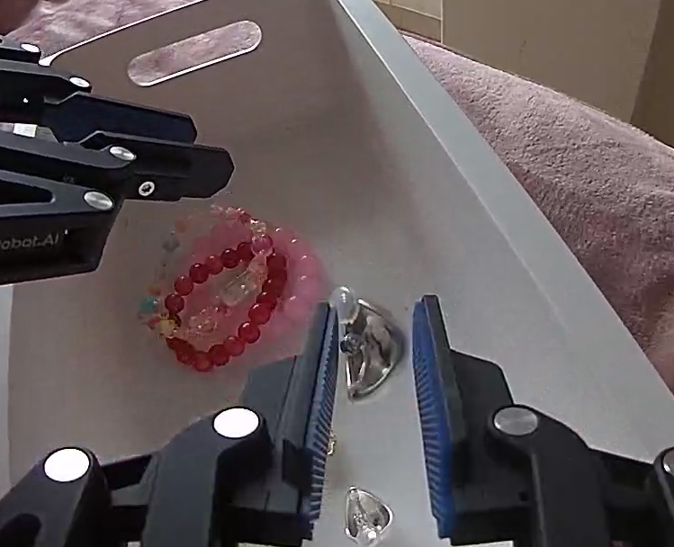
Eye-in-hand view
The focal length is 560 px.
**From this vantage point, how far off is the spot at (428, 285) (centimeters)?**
25.1

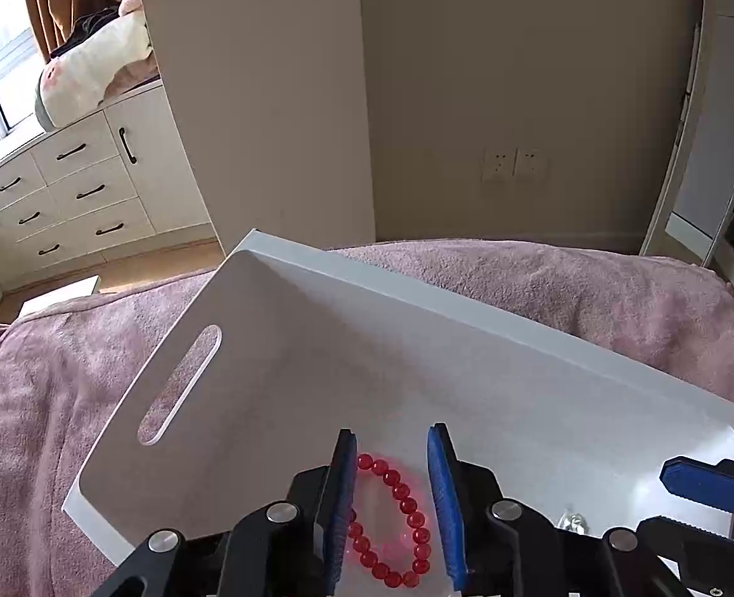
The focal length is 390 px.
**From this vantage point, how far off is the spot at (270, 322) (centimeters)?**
24.5

